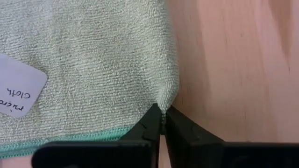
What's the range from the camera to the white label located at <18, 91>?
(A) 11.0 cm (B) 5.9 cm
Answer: A
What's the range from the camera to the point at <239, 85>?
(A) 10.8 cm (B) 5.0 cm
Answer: A
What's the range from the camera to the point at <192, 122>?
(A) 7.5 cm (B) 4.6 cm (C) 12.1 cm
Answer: A
